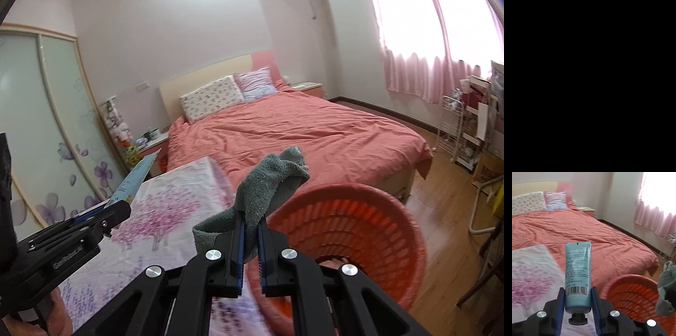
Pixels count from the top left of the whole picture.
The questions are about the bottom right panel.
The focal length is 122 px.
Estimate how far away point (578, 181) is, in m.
2.23
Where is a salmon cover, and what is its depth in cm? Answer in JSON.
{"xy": [579, 232], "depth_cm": 131.9}
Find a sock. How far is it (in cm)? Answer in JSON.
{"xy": [668, 287], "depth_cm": 13.4}
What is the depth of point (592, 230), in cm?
137.9
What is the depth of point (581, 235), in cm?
124.6
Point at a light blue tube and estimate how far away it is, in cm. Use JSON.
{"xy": [578, 271], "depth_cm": 13.1}
